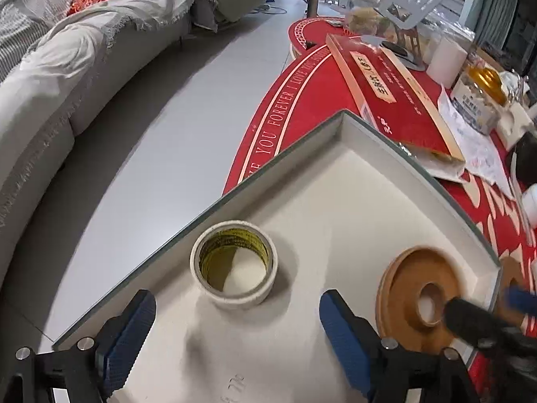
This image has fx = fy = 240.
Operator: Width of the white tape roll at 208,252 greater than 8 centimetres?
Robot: No.
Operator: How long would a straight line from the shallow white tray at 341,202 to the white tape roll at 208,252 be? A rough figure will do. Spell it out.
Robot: Eleven centimetres.
